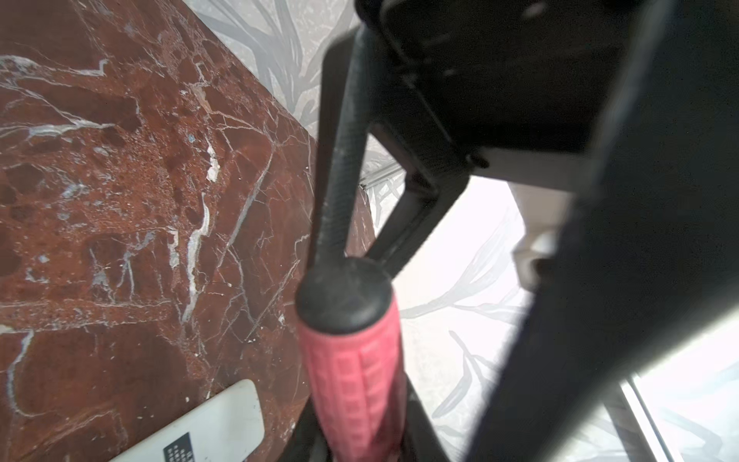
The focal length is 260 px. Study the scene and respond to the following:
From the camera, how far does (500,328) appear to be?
1.820 feet

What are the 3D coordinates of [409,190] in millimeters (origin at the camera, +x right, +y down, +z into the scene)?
(20, -16, 106)

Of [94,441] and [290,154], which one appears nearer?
[94,441]

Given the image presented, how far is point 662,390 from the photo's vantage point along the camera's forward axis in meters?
0.42

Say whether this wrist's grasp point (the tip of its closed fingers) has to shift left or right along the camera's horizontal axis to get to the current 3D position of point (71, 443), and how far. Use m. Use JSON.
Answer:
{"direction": "left", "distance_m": 0.165}

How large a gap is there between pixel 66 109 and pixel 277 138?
26.6 cm

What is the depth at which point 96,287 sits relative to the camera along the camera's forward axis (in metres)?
0.18

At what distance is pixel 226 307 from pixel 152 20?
0.31 m

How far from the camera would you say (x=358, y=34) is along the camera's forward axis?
2.64 inches

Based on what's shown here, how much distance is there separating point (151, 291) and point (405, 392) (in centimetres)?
23.0

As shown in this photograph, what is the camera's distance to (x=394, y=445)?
6.6 cm

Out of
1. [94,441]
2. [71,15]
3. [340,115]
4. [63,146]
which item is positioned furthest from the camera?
[71,15]

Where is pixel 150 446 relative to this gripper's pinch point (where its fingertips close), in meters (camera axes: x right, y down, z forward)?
(-0.133, 0.078, 0.072)

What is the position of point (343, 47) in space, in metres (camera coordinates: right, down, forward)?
(-0.004, -0.046, 0.069)

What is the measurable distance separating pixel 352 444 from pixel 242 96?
44.8cm

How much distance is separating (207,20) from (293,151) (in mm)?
239

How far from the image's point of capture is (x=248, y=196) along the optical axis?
1.110 feet

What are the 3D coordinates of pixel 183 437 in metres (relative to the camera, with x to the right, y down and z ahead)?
(-0.124, 0.135, 0.183)

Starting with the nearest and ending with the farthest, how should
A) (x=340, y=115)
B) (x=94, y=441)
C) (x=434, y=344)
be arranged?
(x=340, y=115) < (x=94, y=441) < (x=434, y=344)

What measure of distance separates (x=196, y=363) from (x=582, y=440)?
0.61 metres

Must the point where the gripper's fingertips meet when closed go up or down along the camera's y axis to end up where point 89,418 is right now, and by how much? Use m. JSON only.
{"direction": "down", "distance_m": 0.056}

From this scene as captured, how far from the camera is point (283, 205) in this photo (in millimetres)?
400

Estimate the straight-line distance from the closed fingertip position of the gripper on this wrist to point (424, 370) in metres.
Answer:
0.58

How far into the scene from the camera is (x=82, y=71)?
0.22 metres

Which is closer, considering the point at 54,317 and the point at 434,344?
the point at 54,317

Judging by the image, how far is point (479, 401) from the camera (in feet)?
1.74

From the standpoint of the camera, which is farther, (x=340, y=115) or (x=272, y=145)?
(x=272, y=145)
